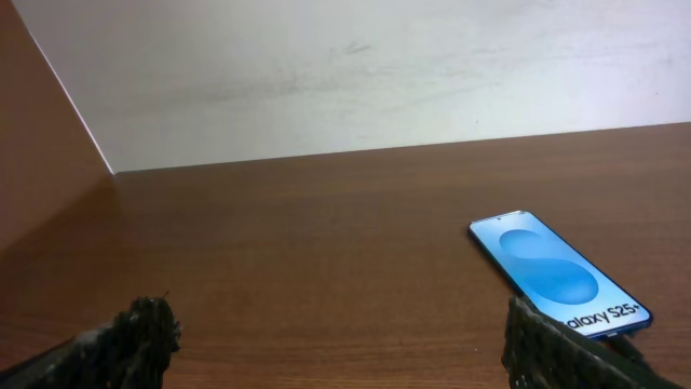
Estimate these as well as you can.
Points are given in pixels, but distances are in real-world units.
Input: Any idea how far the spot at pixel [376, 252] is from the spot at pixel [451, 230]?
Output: about 0.090m
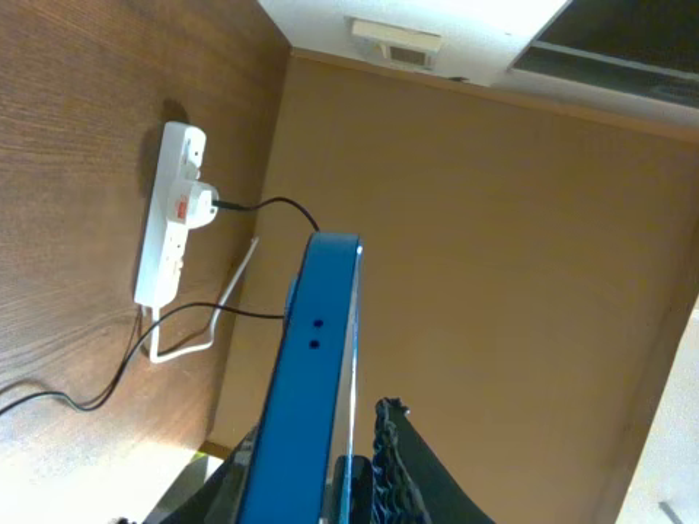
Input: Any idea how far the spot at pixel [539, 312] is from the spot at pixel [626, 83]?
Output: about 0.383m
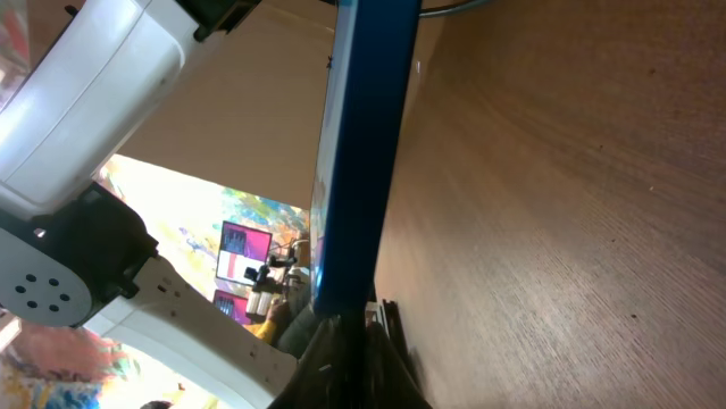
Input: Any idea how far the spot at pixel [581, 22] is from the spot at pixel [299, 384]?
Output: about 0.394m
